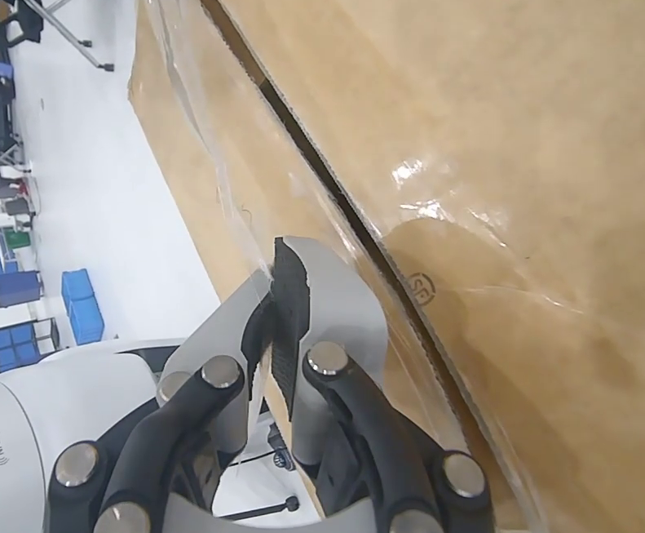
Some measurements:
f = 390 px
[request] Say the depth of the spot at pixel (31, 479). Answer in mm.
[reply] 391 mm
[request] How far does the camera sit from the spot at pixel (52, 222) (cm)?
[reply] 343.3 cm
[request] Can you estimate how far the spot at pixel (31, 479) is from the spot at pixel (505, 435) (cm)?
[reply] 51.1 cm
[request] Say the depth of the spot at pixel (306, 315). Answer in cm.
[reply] 10.0 cm
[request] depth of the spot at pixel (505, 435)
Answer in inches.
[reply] 4.0 in
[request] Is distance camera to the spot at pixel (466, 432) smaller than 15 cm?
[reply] yep
